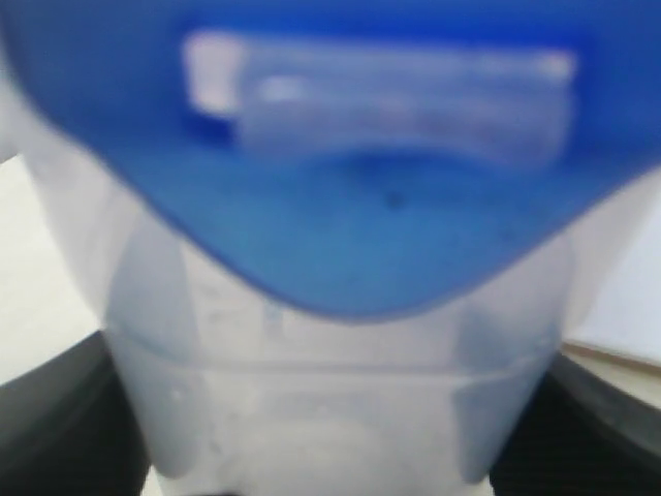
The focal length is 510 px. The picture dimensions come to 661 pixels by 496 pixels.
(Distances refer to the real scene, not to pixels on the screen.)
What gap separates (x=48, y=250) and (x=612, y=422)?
312mm

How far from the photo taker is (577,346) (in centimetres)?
23.4

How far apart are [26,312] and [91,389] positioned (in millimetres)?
221

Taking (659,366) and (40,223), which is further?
(40,223)

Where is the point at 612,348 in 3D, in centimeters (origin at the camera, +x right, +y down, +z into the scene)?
(12.8, 5.6, 23.2)

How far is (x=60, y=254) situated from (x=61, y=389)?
25.7 cm

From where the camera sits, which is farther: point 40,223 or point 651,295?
point 40,223

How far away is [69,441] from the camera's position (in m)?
0.070

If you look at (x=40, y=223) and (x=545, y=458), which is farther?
(x=40, y=223)

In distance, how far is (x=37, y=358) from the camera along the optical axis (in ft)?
0.770

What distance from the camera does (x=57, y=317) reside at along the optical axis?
0.257m

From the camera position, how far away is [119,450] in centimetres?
8.8

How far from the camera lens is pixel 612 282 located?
26.9cm

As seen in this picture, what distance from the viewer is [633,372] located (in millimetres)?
221

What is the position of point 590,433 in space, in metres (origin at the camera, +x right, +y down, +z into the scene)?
(0.037, 0.029, 0.072)

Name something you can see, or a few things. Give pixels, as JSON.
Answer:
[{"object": "blurred lid", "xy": [341, 155]}, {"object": "container", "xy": [341, 393]}]

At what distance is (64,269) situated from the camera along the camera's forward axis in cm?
29.0
